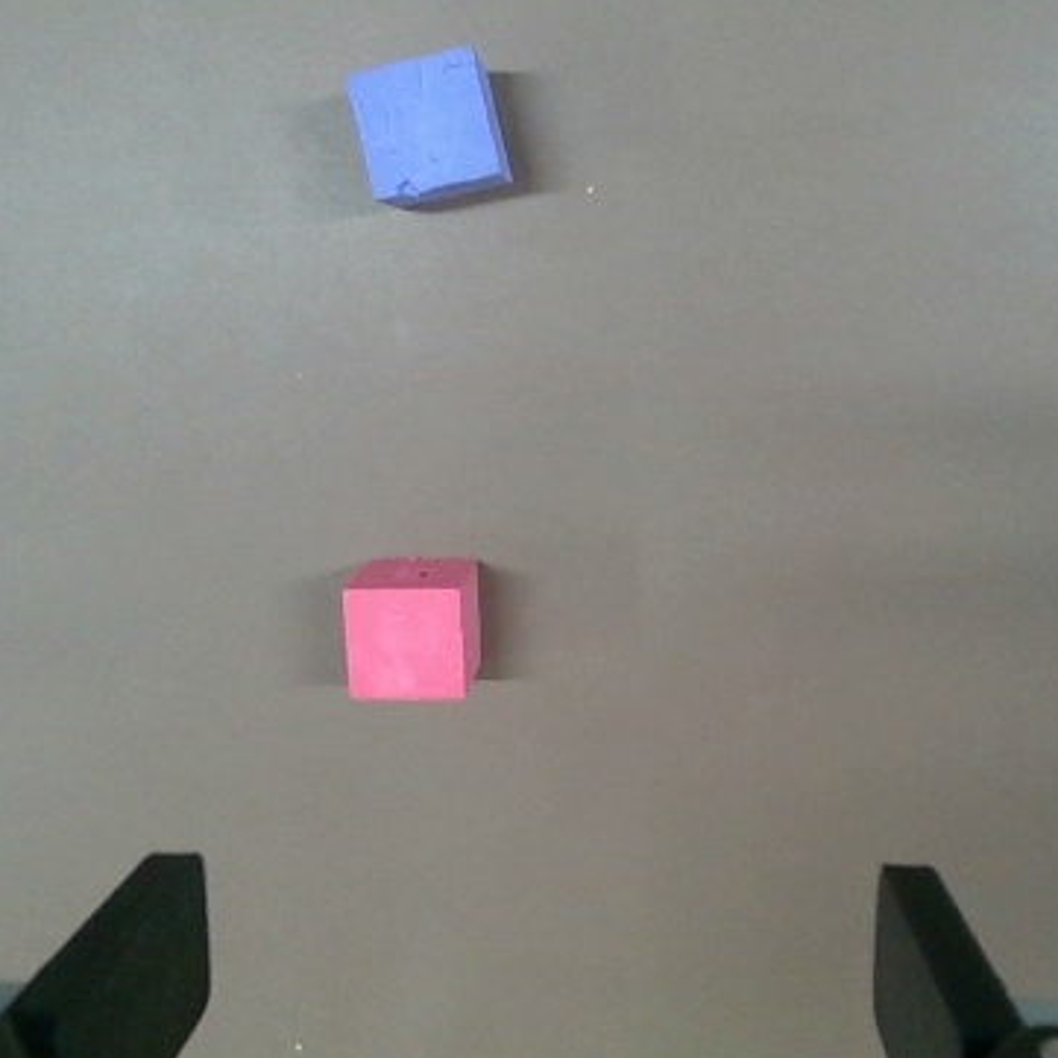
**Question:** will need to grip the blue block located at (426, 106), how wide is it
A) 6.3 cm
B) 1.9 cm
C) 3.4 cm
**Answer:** A

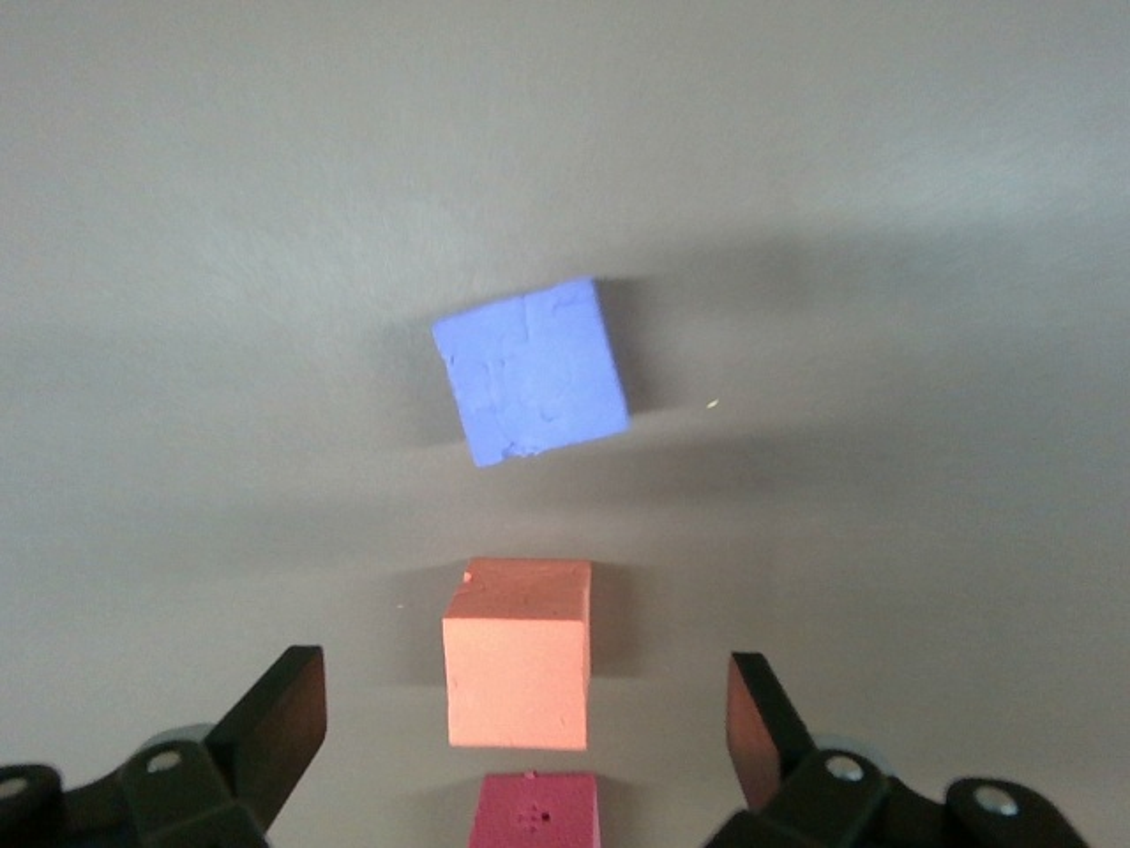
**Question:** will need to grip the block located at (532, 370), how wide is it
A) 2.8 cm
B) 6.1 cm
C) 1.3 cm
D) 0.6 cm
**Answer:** B

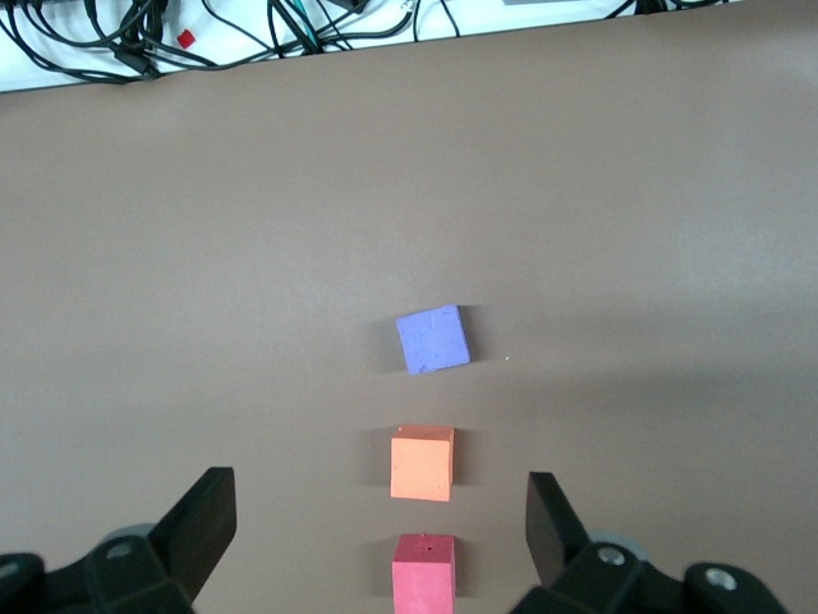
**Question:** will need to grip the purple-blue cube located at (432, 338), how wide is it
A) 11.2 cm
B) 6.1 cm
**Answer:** B

